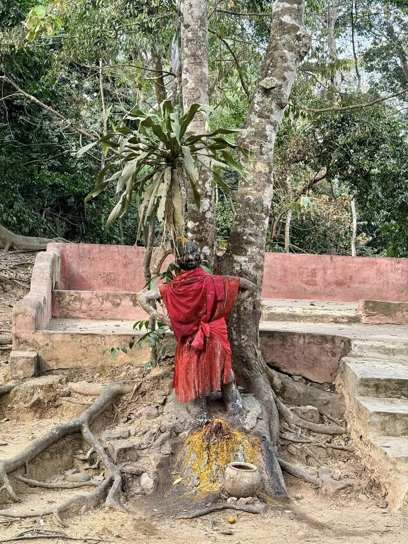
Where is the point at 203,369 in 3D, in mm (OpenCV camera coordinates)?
(-2, 829, 4895)

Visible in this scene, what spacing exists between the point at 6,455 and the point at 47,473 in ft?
1.25

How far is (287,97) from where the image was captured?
19.4ft

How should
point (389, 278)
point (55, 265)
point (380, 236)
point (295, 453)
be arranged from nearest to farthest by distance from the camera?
point (295, 453) < point (55, 265) < point (389, 278) < point (380, 236)

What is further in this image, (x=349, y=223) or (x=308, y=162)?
(x=349, y=223)

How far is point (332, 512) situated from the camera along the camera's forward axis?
4367mm

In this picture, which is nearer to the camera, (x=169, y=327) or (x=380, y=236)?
(x=169, y=327)

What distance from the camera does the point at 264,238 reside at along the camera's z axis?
5816mm

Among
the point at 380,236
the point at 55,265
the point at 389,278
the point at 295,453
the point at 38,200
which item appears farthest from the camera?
the point at 380,236

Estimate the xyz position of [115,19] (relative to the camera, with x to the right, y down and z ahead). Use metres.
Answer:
(-1.47, -4.19, 9.55)

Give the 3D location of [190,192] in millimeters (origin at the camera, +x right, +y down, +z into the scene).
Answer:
(-139, -804, 5828)

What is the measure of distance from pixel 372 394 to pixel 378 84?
14101 millimetres

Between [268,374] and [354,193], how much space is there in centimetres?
919

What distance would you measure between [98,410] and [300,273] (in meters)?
7.14

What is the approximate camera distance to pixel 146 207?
490cm

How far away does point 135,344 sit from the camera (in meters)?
6.32

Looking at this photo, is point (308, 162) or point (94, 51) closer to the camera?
point (94, 51)

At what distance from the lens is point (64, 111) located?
13422mm

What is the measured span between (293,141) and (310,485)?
32.4 ft

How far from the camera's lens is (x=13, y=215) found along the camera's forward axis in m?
13.5

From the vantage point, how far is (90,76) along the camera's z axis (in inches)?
484

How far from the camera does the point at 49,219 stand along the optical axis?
15102 millimetres

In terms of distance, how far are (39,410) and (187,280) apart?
2271 mm
